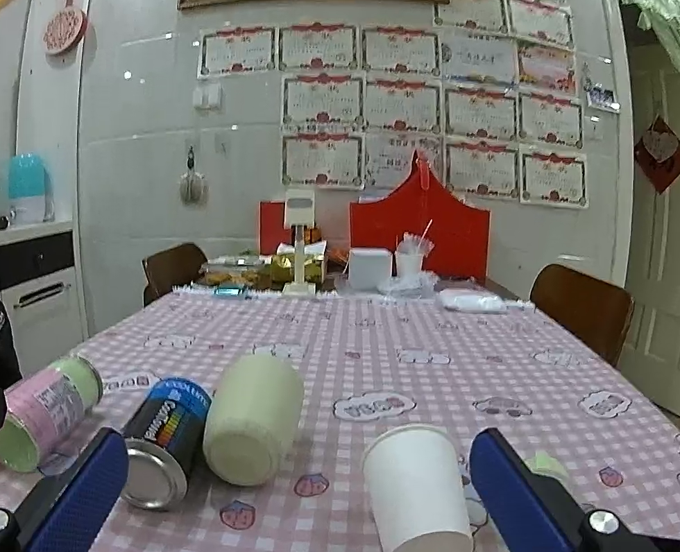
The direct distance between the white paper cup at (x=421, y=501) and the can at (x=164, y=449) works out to 6.7 in.
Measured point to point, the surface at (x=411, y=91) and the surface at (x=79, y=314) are 59.4 in apart.
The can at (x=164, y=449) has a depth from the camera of 9.9 in.
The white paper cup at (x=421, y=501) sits 8.8 in from the camera.
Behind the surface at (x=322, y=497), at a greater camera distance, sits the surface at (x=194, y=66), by 41.4 in.
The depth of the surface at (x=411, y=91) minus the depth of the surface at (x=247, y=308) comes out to 20.7 in.
